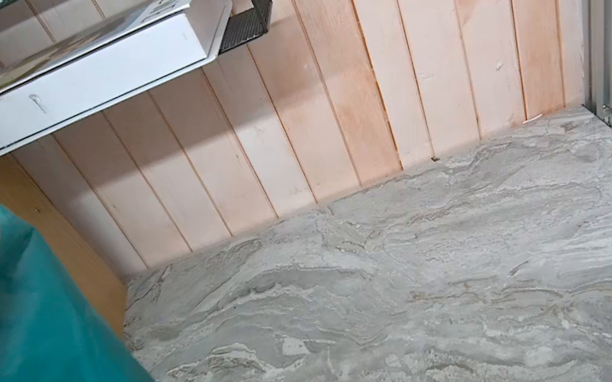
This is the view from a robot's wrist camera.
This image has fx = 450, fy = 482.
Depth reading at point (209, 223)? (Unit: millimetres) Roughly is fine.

656

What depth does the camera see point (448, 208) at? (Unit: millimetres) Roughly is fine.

523

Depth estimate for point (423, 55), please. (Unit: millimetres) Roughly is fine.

552

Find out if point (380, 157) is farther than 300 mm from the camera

Yep

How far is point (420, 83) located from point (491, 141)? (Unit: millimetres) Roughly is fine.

127

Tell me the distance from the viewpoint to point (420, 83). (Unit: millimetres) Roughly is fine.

568

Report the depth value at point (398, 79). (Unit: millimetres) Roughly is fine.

566

